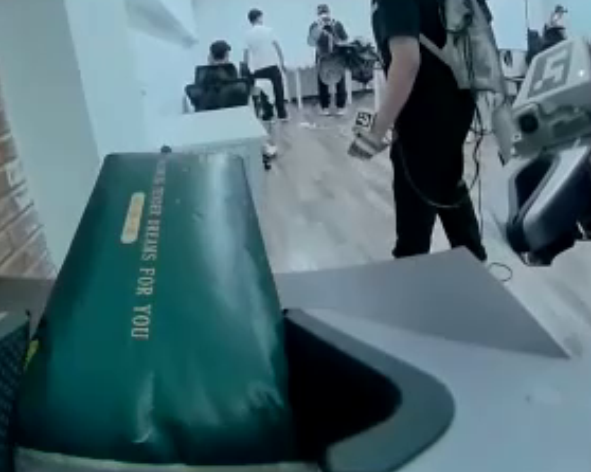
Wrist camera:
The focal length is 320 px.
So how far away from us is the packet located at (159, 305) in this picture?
95mm.
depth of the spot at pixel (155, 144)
1171mm.
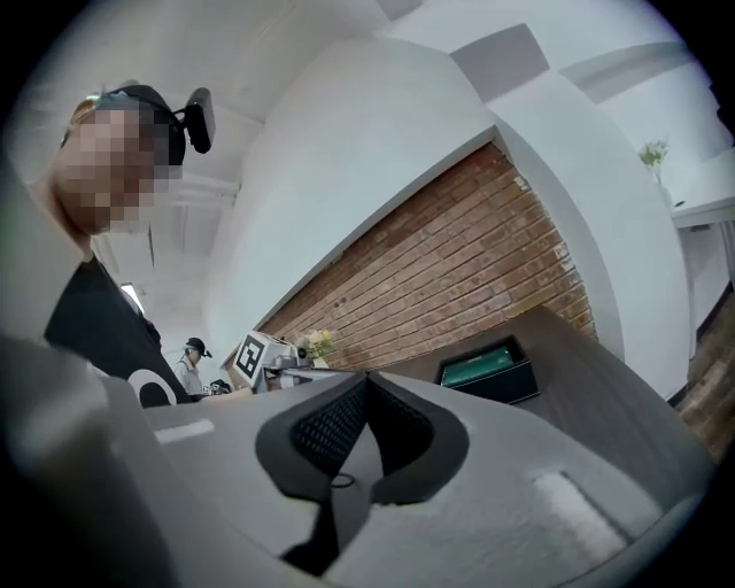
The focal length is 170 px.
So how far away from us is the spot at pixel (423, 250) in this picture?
741mm.
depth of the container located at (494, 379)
261mm.
